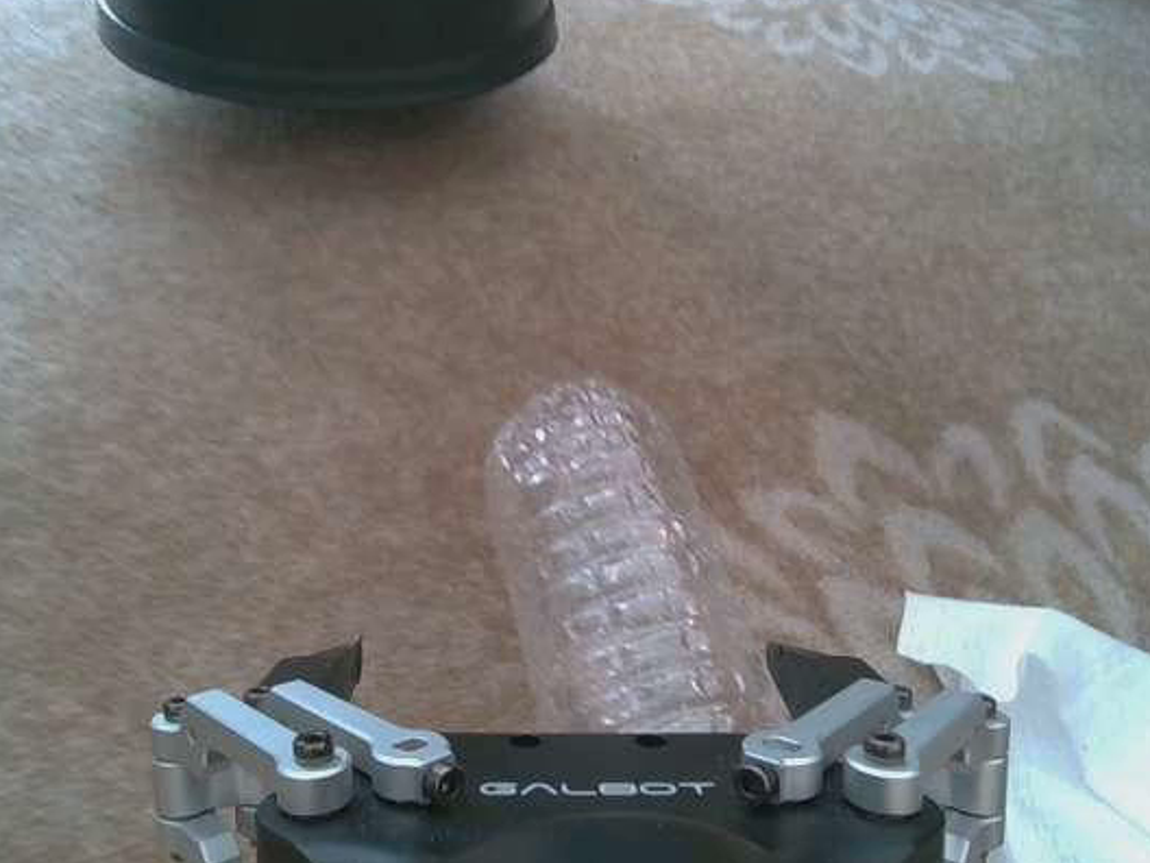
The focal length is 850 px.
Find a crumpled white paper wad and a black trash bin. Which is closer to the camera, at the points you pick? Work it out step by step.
Crumpled white paper wad: pixel (1087, 757), depth ≈ 23.8 cm
Black trash bin: pixel (323, 25), depth ≈ 35.1 cm
Depths: 23.8 < 35.1
Closer: crumpled white paper wad
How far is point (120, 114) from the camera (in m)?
0.414
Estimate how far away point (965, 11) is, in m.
0.637
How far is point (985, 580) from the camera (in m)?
0.298
